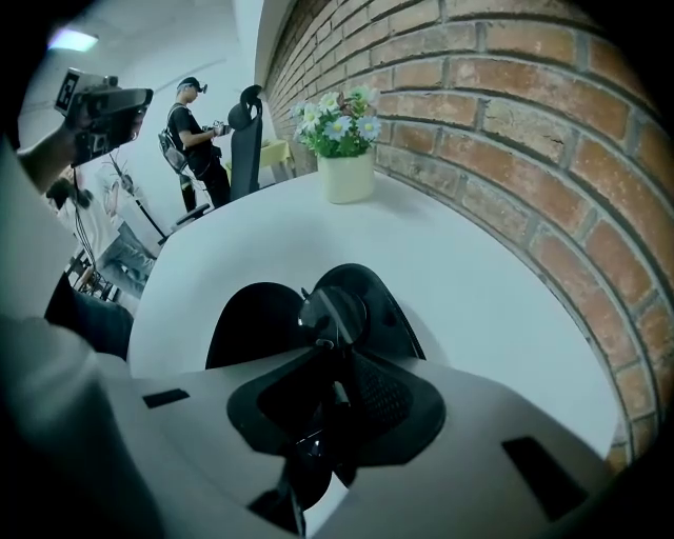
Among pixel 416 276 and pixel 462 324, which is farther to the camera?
pixel 416 276

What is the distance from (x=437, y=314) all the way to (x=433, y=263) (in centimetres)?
6.6

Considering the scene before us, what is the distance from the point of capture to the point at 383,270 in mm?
180

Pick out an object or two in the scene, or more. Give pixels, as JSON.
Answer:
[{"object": "black glasses case", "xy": [252, 317]}, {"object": "brick wall", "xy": [506, 138]}, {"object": "dark glasses", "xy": [333, 312]}]

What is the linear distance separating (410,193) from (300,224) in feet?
0.744

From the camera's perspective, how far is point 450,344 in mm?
121

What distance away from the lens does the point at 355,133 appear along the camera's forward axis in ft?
0.588

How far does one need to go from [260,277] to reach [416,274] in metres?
0.189

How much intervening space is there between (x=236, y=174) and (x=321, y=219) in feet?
2.631

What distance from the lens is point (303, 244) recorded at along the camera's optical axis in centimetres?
21.9

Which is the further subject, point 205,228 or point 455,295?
point 205,228

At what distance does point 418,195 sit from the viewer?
28.2cm

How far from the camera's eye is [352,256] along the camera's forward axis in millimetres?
198

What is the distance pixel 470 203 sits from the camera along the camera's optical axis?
0.682ft

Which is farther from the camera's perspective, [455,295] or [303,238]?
[303,238]

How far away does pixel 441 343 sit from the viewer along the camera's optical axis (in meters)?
0.123

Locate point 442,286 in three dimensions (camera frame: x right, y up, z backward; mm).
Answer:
(115, -20, -158)

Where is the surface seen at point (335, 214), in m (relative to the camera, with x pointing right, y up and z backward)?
(-0.006, 0.093, -0.261)
